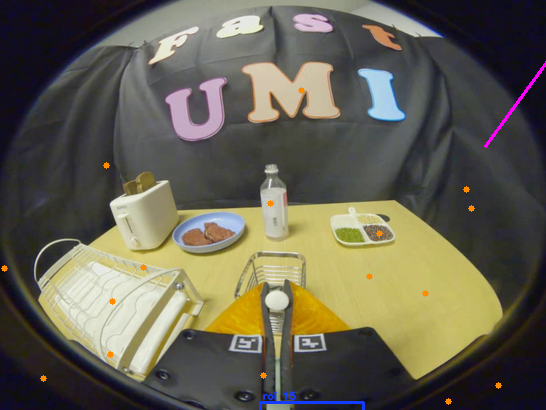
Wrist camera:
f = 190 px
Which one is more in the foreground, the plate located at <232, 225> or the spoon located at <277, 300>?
The spoon

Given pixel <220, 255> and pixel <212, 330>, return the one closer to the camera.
Pixel <212, 330>

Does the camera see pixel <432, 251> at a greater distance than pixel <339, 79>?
Nope

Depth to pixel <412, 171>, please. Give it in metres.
About 0.632 meters

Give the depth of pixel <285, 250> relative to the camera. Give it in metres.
About 0.415 meters

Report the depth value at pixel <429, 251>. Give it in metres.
About 0.310 meters

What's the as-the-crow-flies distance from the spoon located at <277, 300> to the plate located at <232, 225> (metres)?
About 0.438 meters

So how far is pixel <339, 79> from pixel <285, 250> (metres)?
About 0.755 meters

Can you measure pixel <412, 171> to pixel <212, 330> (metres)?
About 0.882 meters

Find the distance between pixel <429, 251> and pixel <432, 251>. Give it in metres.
About 0.010 meters

